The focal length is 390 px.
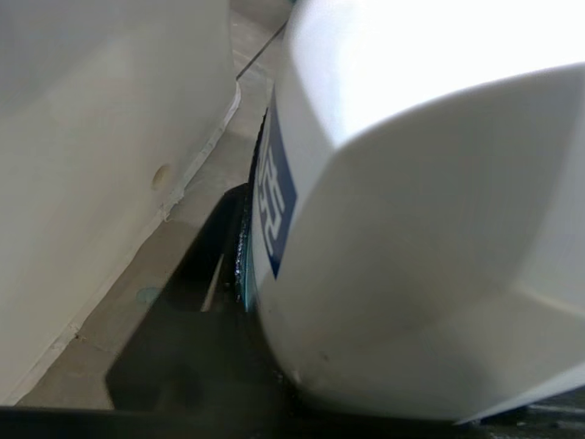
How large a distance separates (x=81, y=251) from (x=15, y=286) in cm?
3.3

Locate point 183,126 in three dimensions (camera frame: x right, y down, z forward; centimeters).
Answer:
(-6.0, -5.1, 21.8)

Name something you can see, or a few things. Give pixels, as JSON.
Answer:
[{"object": "cleaner", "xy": [429, 244]}]

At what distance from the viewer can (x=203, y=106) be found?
0.761 feet

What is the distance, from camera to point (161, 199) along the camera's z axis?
23.1 cm

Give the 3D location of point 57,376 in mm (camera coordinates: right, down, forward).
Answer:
(-112, 75, 191)

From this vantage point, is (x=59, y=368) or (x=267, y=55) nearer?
(x=59, y=368)

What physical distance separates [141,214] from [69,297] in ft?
0.177

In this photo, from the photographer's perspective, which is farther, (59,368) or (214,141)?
(214,141)

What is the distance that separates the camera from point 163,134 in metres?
0.202

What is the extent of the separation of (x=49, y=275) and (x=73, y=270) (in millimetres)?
14

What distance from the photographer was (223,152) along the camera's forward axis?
0.269 meters

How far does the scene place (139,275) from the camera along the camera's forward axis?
220mm

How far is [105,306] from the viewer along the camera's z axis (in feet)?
0.686

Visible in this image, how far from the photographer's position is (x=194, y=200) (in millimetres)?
248

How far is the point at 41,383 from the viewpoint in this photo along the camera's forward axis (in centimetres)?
18.8

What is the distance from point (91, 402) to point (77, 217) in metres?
0.092
